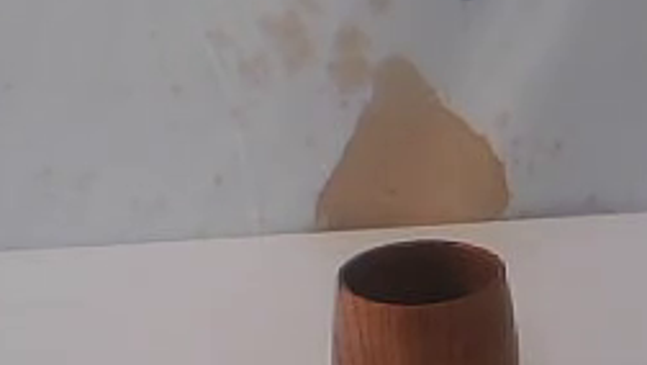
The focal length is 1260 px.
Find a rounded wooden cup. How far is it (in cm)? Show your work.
Pixel: (427, 356)
Endpoints: (332, 357), (517, 357)
Apparent span = 517 - 332 = 185 px
Physical span ≈ 7.3 cm
Depth = focal length × physical span / apparent span = 1260 × 7.3 / 185 = 49.7 cm
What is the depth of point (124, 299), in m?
0.685
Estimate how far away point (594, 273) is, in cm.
68.4
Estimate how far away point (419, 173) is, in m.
0.753
